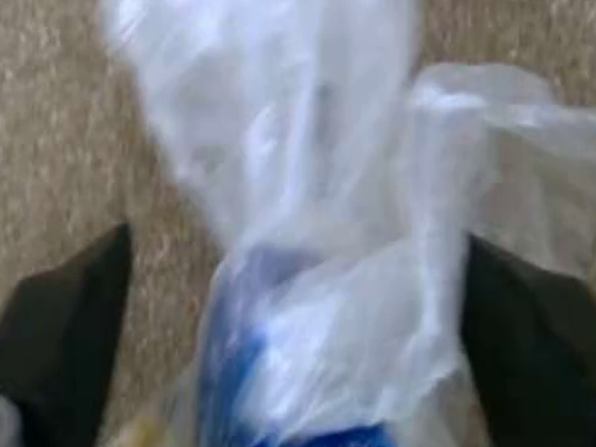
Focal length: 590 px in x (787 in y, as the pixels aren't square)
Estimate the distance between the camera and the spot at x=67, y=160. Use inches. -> Approximately 5.8 inches
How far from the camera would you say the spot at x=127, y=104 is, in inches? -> Approximately 5.8 inches
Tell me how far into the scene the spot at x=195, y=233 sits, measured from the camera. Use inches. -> Approximately 5.5 inches
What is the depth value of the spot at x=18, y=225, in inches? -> Approximately 5.7 inches
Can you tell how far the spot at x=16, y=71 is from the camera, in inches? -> Approximately 6.0 inches
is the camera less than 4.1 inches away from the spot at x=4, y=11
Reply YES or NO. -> NO
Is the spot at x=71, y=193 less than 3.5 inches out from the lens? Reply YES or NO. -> NO
